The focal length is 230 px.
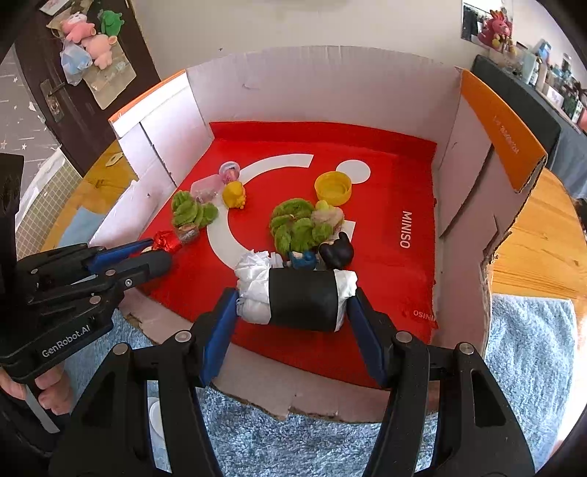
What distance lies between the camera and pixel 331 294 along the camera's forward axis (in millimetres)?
105

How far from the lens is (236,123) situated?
0.765ft

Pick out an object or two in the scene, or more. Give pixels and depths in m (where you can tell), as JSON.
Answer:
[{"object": "yellow toy", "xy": [235, 195], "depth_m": 0.182}, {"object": "yellow cap", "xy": [333, 188], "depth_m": 0.185}, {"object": "clear lidded tub", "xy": [207, 186]}]

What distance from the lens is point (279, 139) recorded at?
235 millimetres

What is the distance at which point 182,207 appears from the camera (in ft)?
0.54

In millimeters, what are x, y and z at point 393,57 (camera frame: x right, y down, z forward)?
(81, -140, 125)

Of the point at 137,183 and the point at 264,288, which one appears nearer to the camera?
the point at 264,288

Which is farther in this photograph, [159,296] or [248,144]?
[248,144]

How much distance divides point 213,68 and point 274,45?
1.02 meters

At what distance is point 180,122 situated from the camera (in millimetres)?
211

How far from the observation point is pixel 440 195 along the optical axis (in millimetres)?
162

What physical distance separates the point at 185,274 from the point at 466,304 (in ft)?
0.62

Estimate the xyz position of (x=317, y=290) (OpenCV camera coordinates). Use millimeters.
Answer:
(12, 27, 107)

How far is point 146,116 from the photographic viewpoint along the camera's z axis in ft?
0.54

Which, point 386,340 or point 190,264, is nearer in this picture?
point 386,340

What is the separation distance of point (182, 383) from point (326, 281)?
0.260 ft

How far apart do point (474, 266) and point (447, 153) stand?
4.66 inches

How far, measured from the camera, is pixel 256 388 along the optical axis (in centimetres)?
7.8
